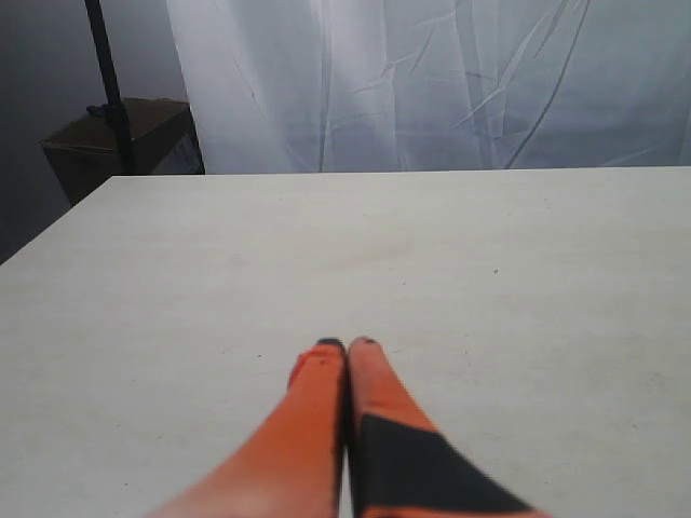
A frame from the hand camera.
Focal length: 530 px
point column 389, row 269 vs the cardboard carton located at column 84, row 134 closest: point column 389, row 269
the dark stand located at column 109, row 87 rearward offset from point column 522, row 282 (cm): 32.6
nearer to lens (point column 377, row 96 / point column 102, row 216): point column 102, row 216
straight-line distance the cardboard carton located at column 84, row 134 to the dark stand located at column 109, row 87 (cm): 14.9
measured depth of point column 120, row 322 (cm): 45.5
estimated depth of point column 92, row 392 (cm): 38.5
